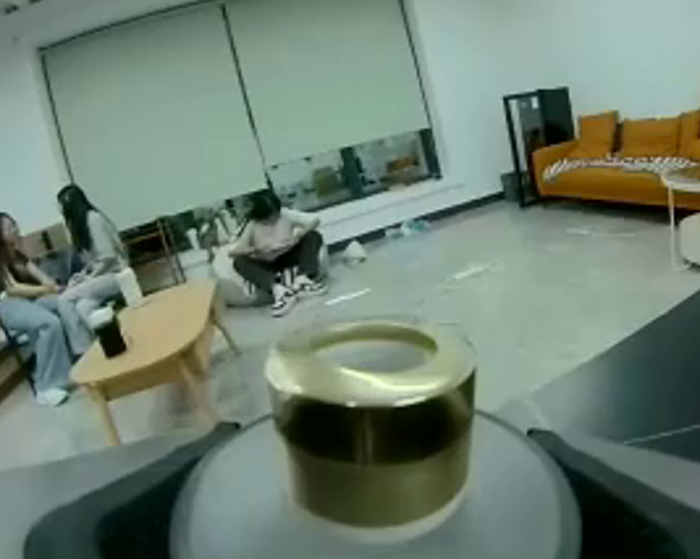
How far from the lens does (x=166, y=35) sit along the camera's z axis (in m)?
3.15

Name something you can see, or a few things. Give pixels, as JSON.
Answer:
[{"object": "gold-capped frosted bottle", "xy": [368, 552]}]

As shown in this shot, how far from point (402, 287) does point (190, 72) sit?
2.80 metres

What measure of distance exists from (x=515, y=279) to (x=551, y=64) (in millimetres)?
2549

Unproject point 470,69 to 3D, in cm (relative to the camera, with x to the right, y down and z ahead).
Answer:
(124.2, -217.8, 366.3)

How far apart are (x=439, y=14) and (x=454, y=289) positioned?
9.868ft

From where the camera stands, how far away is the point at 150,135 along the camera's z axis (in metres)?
3.38

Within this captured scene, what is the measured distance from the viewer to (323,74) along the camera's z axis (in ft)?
11.71

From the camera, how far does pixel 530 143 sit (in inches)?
130.93

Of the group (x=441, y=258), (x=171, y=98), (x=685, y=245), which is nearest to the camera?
(x=685, y=245)

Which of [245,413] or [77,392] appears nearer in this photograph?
[245,413]

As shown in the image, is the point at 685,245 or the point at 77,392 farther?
the point at 77,392

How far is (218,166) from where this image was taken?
142.27 inches

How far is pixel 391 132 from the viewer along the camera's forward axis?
386.8cm

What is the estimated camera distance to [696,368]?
6.60 inches

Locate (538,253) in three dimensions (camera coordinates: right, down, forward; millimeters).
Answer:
(1231, -158, 2419)

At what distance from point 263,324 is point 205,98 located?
7.477ft

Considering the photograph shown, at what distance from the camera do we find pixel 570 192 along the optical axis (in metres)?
2.90
